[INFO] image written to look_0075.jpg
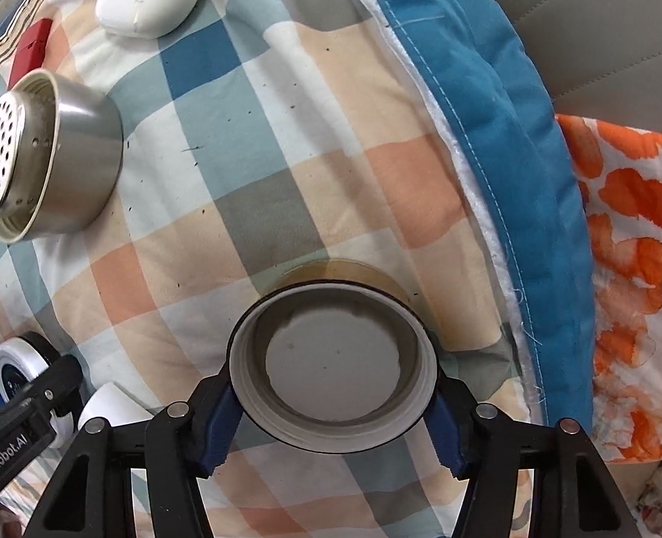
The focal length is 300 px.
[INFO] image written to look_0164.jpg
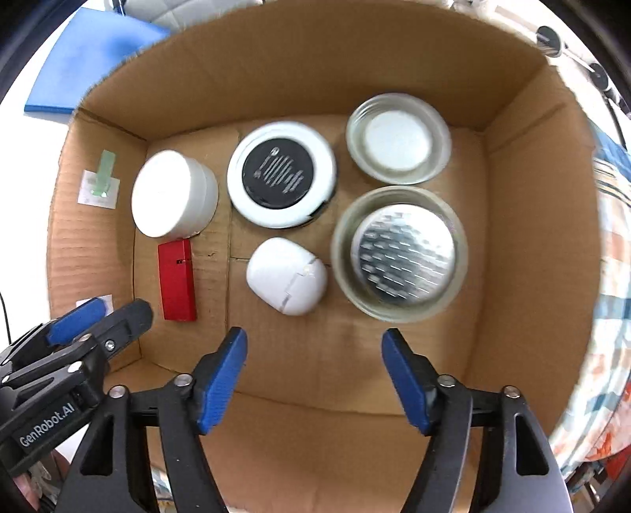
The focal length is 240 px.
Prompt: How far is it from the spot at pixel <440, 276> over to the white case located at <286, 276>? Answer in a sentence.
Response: From the spot at pixel <440, 276> to the white case located at <286, 276> it is 8.3 centimeters.

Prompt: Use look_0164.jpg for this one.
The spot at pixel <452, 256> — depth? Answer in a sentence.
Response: The camera sees the spot at pixel <452, 256> at a depth of 9.5 centimeters.

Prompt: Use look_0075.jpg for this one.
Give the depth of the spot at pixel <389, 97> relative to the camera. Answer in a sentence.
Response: The distance from the camera to the spot at pixel <389, 97> is 8.3 centimeters.

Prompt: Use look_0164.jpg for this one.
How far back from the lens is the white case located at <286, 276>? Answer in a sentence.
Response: Along the camera's viewing axis, the white case located at <286, 276> is 13.9 centimeters out.

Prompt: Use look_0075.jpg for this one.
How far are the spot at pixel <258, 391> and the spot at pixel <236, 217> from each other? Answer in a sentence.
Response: Measured in 3D, the distance from the spot at pixel <258, 391> to the spot at pixel <236, 217> is 5.8 centimeters.

